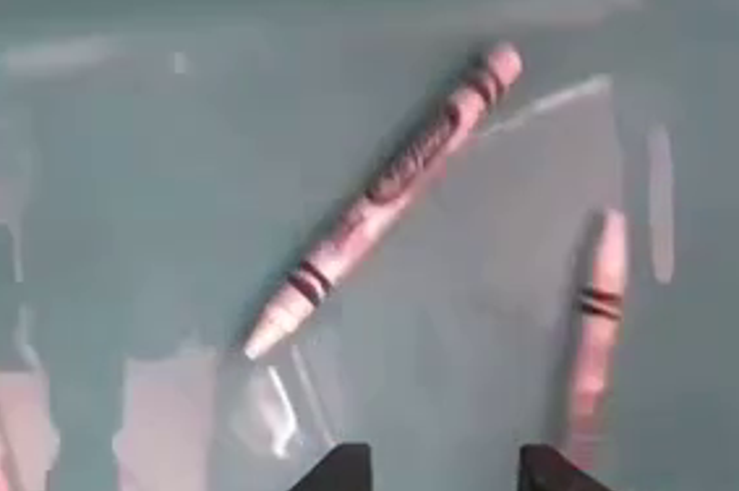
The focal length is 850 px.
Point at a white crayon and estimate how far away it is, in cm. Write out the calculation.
Pixel: (440, 137)
Endpoints: (247, 357), (516, 50)
Size in the image = √((516 - 247)² + (357 - 50)²) = 408 px
Actual size ≈ 9.5 cm
Distance from the camera = focal length × actual size / size in the image = 850 × 9.5 / 408 = 19.8 cm
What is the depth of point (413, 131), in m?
0.199
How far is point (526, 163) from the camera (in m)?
0.210
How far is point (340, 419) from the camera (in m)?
0.208
